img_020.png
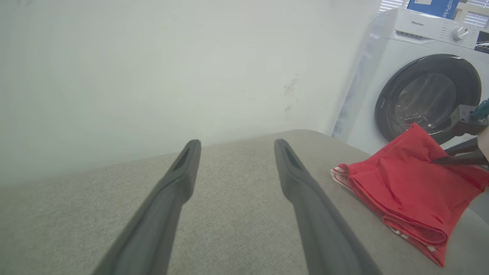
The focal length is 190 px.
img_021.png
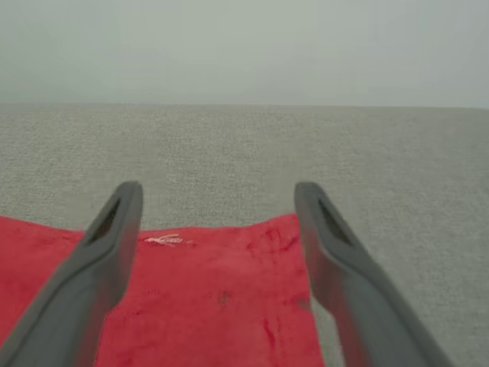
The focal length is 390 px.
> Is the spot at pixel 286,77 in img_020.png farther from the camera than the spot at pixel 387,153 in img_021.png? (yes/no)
yes
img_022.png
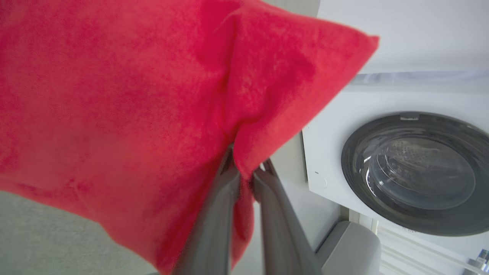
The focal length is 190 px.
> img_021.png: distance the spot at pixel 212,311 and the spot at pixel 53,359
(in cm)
13.3
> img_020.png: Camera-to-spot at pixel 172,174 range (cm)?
7.8
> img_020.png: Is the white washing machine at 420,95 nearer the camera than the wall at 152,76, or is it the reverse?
wall
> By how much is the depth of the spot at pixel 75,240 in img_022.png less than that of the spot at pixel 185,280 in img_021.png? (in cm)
6.3
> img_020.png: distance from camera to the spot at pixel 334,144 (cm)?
56.5
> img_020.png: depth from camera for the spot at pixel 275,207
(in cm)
27.7
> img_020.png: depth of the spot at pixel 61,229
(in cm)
19.6
